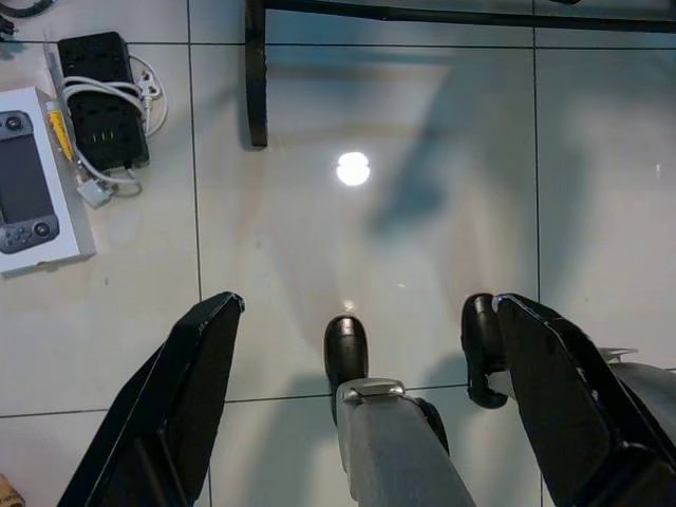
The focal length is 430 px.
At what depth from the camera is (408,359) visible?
2.189 feet

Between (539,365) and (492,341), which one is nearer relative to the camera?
(539,365)

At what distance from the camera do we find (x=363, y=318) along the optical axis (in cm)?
65.5

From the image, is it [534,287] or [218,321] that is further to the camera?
[534,287]

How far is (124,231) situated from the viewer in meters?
0.603

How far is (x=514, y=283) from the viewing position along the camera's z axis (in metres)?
0.687

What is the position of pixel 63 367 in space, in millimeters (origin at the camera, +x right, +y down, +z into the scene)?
(-395, 162, 605)

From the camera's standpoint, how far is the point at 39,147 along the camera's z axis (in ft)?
1.738

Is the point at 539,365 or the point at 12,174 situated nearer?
the point at 539,365

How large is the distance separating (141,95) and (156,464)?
1.971ft

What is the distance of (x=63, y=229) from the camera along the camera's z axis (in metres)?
0.542

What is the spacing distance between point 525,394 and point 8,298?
705 mm

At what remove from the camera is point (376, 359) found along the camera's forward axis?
66.1cm

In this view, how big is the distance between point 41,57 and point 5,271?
10.99 inches

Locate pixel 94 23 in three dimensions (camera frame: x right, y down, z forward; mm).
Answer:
(-335, -309, 576)

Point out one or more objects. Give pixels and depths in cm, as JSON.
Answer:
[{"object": "boxed handheld console", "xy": [32, 191], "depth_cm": 53.5}, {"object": "power strip", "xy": [101, 101], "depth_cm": 54.3}]

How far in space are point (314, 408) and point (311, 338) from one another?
4.26 inches

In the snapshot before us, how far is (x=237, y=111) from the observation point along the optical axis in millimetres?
612
